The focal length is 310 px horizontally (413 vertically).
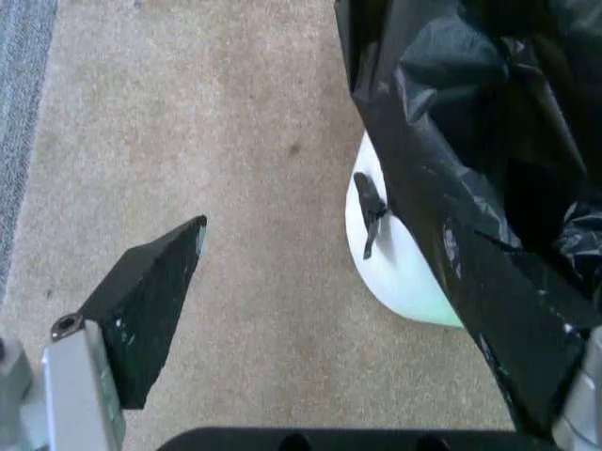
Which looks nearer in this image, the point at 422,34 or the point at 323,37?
the point at 422,34

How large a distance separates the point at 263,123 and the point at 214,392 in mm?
285

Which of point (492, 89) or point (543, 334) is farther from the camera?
point (492, 89)

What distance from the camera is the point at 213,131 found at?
0.446 metres

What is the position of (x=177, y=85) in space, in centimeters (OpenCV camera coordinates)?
(-18.4, -16.2, 45.4)

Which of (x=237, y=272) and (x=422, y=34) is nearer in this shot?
(x=422, y=34)

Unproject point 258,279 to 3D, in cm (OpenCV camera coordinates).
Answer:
(-5.5, 5.1, 40.6)

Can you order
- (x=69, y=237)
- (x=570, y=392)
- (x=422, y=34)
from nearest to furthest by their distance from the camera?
(x=570, y=392) → (x=422, y=34) → (x=69, y=237)

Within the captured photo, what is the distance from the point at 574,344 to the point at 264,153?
40.5cm

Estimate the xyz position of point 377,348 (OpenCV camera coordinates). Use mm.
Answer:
(102, 118, 398)

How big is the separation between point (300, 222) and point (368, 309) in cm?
12.8

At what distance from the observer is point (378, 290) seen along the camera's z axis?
0.379 metres

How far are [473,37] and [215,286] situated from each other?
34.2 cm

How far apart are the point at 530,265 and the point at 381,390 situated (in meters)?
0.337

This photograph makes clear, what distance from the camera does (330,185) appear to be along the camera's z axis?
1.451 feet

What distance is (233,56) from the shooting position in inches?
18.44

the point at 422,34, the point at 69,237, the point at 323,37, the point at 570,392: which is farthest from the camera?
the point at 323,37

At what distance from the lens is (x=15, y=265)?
14.78 inches

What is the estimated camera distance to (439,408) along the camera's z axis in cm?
38.7

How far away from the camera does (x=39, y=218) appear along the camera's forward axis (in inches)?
15.38

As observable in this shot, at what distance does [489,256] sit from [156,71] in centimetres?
48.9

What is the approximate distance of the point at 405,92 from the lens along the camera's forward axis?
162 mm

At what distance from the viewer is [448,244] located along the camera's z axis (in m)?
0.119
